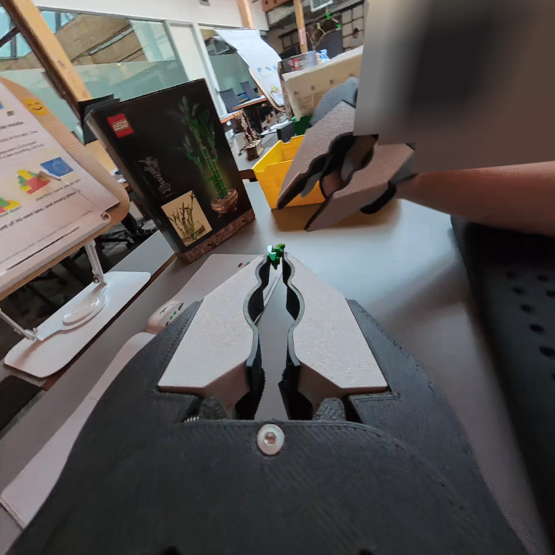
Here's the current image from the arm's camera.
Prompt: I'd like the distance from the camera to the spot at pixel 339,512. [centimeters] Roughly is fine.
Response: I'd say 4 centimeters.

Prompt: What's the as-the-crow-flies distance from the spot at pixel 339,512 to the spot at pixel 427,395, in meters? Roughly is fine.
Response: 0.04 meters

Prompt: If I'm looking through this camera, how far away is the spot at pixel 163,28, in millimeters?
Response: About 4623 millimeters from the camera.

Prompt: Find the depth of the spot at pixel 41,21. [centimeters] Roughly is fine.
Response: That's 201 centimeters.

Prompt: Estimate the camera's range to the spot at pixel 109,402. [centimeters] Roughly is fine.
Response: I'd estimate 6 centimeters.

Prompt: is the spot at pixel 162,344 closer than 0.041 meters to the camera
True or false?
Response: False.

